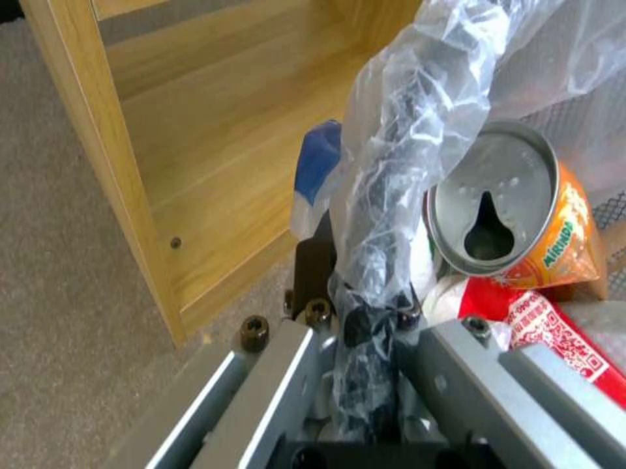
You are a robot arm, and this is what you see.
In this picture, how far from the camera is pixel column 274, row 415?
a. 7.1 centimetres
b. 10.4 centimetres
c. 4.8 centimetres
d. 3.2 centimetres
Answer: a
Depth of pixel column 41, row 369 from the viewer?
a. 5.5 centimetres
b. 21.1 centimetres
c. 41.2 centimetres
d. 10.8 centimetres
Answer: c
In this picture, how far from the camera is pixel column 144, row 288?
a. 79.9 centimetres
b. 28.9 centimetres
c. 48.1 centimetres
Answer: c
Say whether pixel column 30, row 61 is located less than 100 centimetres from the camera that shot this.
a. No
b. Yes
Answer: b
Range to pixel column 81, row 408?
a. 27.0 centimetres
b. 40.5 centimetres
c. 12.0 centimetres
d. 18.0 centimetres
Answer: b
